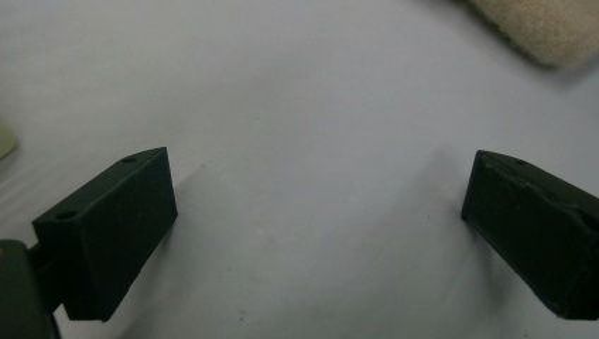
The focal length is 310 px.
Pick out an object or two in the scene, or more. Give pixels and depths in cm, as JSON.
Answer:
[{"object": "cream cuff", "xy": [543, 24], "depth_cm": 11.5}]

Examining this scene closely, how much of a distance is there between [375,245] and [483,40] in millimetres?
105

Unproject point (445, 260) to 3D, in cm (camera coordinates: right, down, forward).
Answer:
(4.4, 2.8, 9.2)

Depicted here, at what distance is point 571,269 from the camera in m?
0.056

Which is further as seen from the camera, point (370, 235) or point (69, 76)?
point (69, 76)

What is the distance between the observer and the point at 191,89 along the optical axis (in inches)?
4.58

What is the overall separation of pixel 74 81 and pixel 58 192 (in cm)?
4.6

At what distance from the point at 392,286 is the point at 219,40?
0.371ft

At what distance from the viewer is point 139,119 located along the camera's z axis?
0.110m

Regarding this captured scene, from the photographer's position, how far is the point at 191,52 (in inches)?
4.88

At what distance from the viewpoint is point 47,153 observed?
0.104 m

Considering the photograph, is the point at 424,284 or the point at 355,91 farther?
the point at 355,91

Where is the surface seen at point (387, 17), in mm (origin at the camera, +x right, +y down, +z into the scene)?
(39, -68, 136)

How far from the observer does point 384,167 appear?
105 mm

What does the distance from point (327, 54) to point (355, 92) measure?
0.072 feet

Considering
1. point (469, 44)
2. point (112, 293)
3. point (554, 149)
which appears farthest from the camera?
point (469, 44)

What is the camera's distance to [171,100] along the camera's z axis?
11.4cm

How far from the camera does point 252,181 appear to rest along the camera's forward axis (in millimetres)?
102
